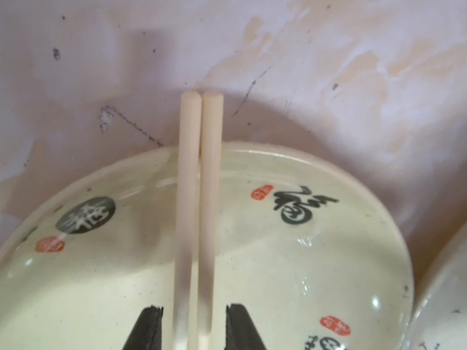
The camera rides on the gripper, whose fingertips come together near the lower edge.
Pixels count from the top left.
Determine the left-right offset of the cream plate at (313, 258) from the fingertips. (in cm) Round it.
right by 5

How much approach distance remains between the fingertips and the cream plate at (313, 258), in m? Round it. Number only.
0.03

